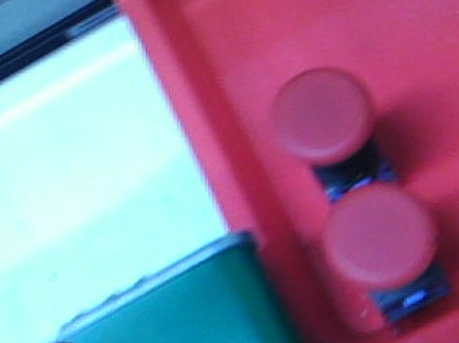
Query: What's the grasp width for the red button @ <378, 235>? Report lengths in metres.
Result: 0.036 metres
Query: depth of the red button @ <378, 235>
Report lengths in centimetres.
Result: 23.6 centimetres
